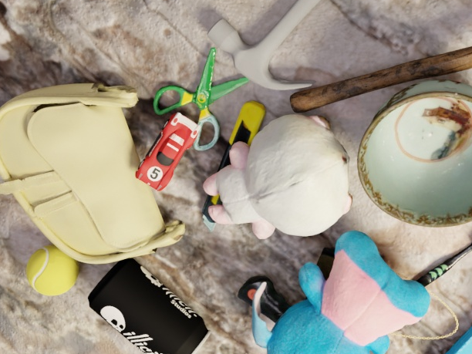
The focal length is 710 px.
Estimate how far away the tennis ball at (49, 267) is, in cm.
91.6
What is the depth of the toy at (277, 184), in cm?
80.1
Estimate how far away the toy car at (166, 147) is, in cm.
82.6
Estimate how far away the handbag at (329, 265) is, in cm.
84.5
